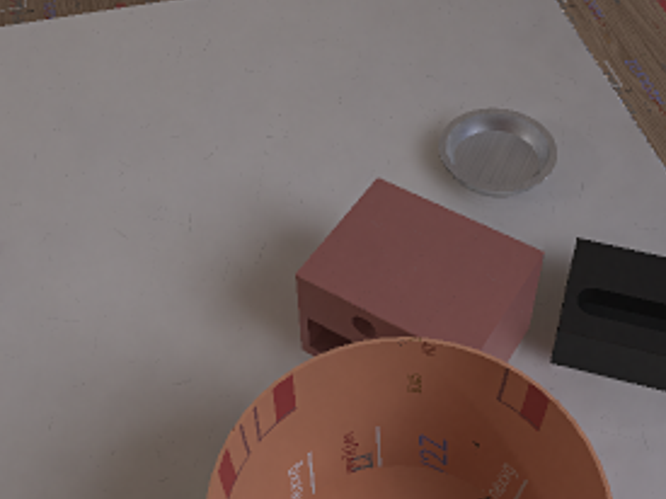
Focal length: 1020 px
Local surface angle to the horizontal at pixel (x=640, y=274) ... 0 degrees
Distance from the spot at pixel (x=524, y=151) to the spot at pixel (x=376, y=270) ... 18.6 centimeters
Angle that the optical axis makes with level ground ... 50 degrees
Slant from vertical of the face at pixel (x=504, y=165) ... 90 degrees
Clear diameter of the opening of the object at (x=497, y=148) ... 6.4 centimeters
